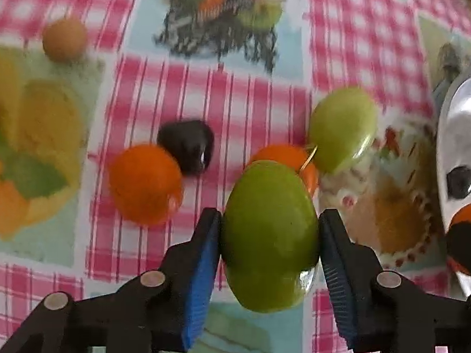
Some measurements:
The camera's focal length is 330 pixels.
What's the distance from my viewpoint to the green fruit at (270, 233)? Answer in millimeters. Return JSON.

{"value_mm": 105}

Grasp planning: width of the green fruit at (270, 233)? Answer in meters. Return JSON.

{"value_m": 0.035}

